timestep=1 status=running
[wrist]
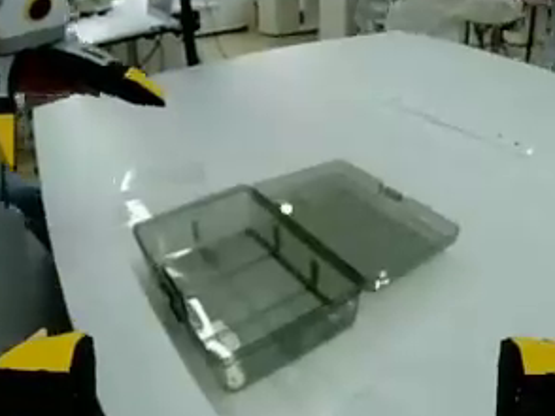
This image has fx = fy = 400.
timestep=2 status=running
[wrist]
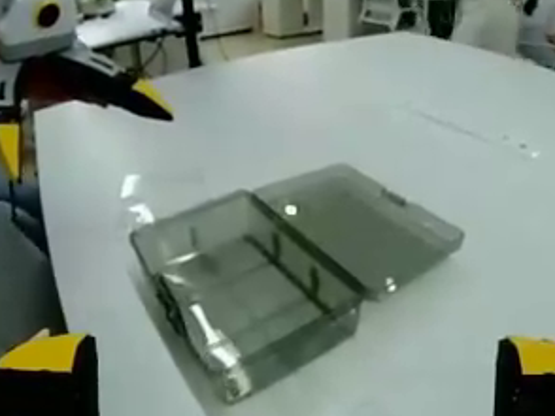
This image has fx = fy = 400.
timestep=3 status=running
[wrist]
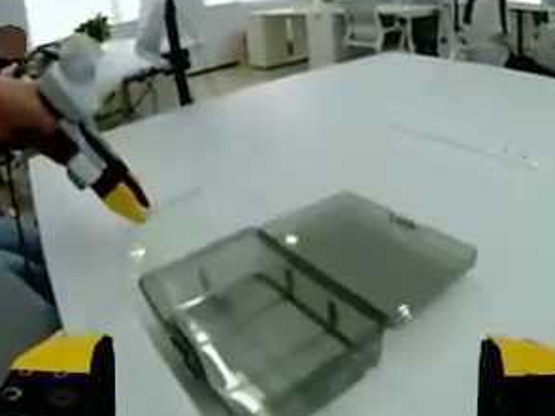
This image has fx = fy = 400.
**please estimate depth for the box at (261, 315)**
32.3 cm

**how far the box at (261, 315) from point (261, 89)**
76.8 cm

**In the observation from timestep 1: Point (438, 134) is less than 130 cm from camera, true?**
yes

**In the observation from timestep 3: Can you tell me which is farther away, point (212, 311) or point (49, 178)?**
point (49, 178)

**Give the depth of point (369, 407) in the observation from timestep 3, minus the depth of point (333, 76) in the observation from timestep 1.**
-56.8 cm

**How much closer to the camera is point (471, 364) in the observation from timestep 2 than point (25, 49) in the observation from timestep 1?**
4.5 cm

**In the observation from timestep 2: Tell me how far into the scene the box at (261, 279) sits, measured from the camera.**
33.0 cm

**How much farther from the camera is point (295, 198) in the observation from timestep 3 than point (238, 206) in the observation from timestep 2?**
12.6 cm

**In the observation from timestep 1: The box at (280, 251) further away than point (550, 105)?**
no

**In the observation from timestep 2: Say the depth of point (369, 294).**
25.6 cm

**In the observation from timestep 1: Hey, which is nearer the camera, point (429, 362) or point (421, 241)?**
point (429, 362)

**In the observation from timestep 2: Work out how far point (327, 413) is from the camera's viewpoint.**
22.8 cm

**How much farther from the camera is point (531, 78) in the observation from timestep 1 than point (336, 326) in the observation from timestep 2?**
55.6 cm

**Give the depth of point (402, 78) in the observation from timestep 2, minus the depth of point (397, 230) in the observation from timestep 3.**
42.4 cm

